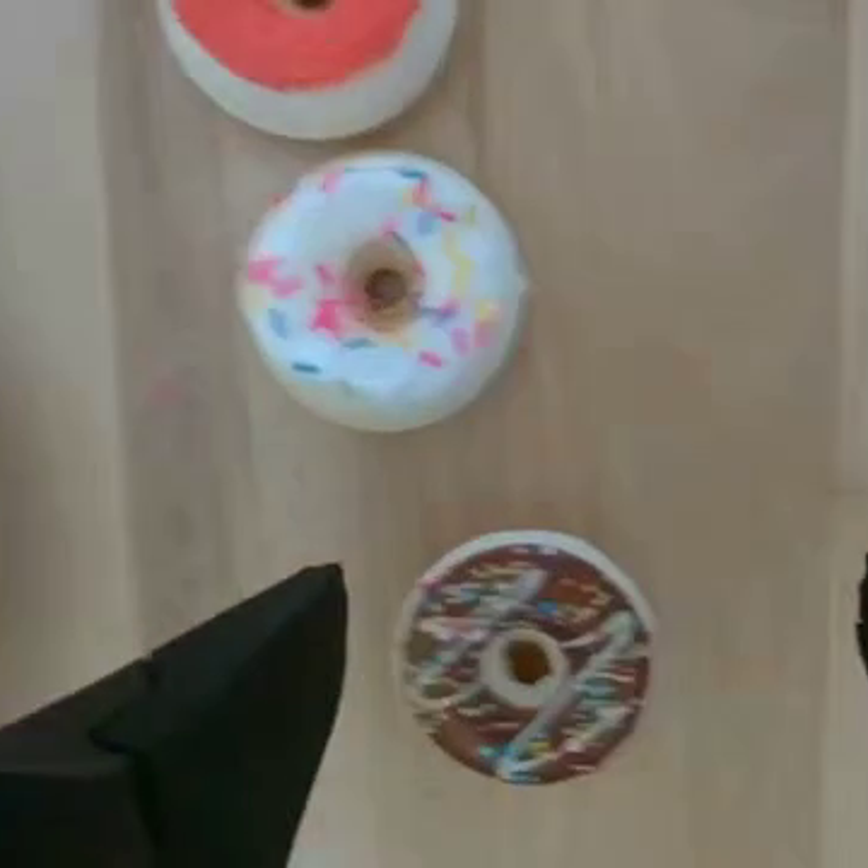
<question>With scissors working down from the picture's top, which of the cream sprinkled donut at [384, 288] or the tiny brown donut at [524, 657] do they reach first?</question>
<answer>the cream sprinkled donut</answer>
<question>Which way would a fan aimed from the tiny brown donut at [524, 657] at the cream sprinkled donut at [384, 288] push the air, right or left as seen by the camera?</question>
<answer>left</answer>
